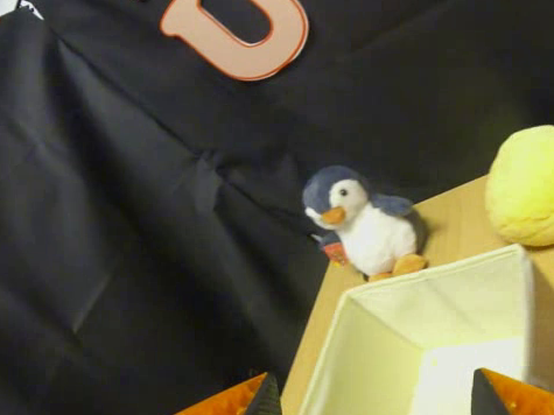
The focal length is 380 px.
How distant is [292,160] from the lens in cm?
89.7

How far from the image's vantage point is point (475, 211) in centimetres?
54.1

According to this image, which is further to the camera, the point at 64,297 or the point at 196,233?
the point at 196,233

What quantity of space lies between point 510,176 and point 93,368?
819 mm

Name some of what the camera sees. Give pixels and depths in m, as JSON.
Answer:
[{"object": "yellow plush ball", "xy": [547, 184], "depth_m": 0.316}, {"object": "cream fabric storage box", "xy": [363, 359], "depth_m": 0.337}, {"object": "toy penguin", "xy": [363, 225], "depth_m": 0.533}]

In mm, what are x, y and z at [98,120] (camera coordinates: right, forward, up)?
(-488, 922, 260)

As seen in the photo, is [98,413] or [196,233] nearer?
[98,413]

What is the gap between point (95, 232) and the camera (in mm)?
797

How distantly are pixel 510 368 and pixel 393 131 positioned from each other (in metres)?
0.541

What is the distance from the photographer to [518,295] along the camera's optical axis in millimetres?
261

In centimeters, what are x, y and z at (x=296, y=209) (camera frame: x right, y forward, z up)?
(5.0, 97.9, -0.5)

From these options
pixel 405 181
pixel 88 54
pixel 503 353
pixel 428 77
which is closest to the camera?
pixel 503 353

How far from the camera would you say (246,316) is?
3.148 ft

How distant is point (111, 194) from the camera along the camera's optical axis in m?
0.875

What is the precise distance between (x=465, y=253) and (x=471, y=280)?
0.225m

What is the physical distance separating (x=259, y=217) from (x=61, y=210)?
50.5 centimetres

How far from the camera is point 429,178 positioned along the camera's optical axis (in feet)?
2.433

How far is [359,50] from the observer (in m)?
0.603
